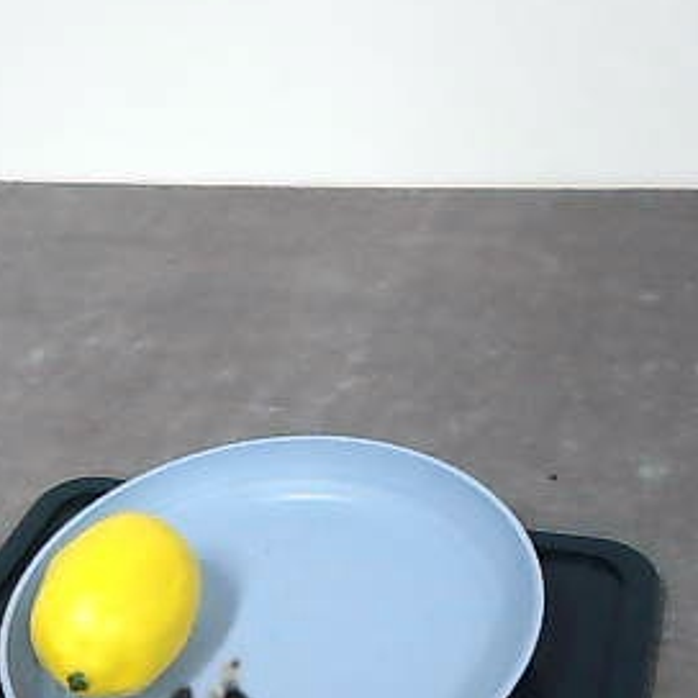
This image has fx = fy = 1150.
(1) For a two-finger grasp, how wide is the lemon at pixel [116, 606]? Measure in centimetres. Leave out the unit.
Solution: 6.8
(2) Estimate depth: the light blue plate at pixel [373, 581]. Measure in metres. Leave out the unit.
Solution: 0.446
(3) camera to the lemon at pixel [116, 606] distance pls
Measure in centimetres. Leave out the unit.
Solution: 39.7
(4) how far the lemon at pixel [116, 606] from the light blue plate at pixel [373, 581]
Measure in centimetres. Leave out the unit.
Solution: 10.7
